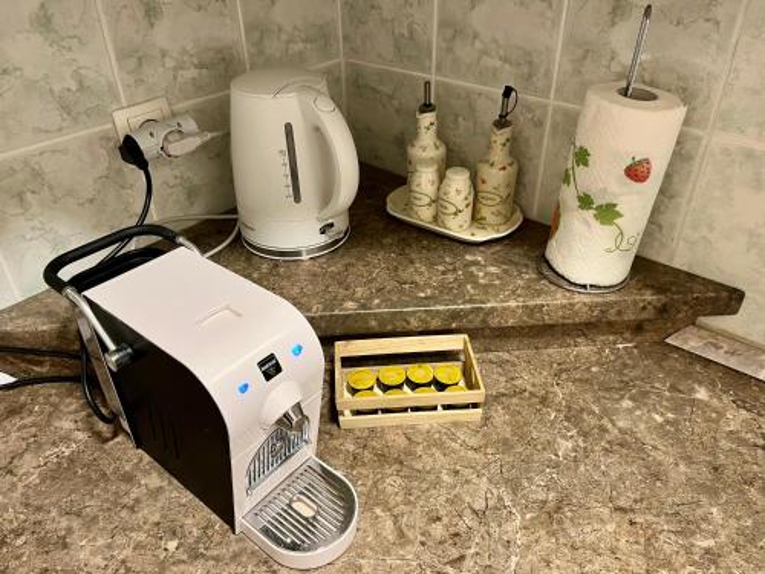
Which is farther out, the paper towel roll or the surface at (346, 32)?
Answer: The surface at (346, 32).
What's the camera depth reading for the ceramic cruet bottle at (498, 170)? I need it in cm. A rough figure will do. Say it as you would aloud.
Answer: One hundred fifteen centimetres.
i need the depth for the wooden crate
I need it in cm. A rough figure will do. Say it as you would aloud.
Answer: Ninety-nine centimetres.
